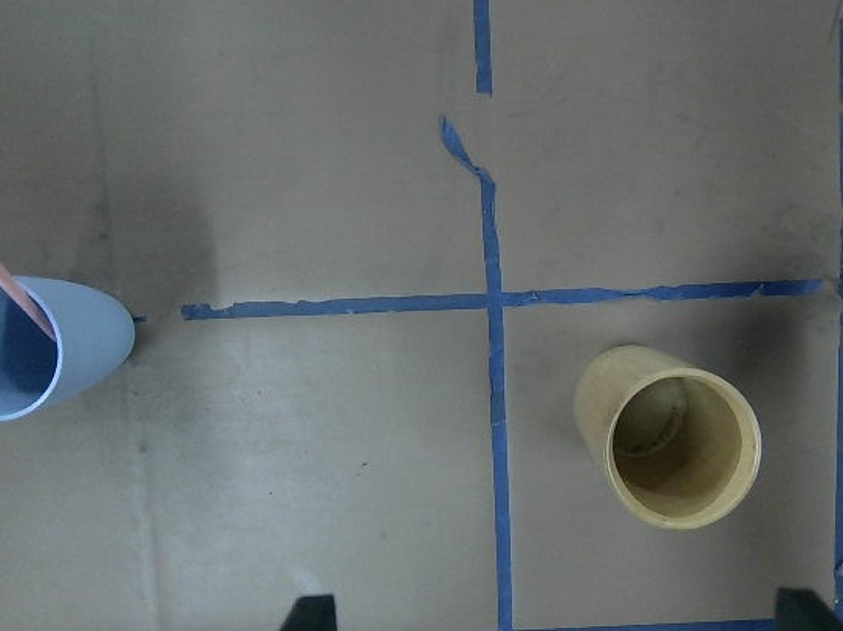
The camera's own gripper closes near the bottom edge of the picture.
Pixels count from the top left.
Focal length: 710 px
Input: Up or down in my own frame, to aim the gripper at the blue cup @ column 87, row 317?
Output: Up.
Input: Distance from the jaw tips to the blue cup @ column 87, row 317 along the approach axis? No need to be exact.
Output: 26 centimeters.
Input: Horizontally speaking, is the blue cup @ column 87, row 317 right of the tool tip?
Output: No.
